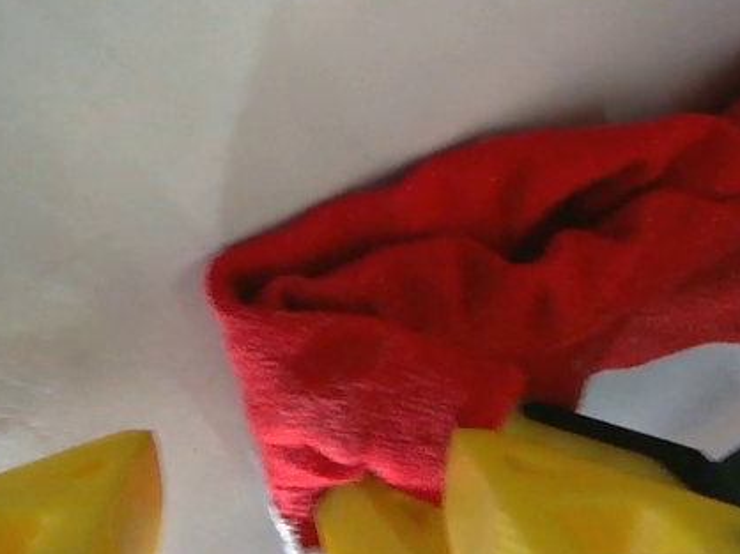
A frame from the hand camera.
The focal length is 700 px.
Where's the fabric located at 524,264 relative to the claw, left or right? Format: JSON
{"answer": "right"}
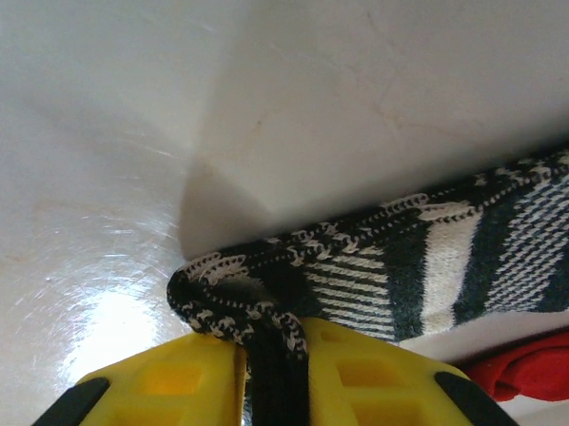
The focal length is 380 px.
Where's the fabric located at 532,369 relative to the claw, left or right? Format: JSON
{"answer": "right"}
